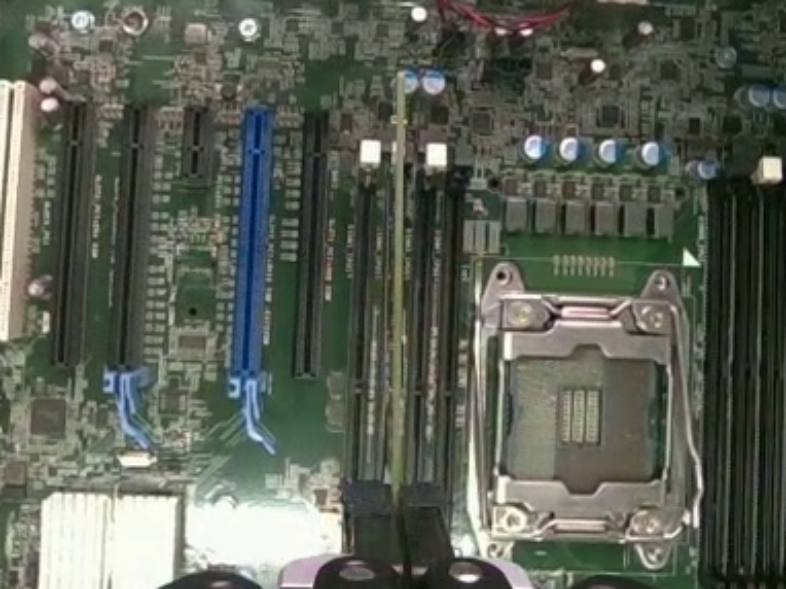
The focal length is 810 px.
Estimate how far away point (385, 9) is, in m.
0.290
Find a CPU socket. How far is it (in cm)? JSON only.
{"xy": [587, 454], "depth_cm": 28.1}
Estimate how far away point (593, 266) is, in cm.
28.7
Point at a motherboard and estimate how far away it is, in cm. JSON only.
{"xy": [262, 252], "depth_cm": 28.2}
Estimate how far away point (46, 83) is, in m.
0.274
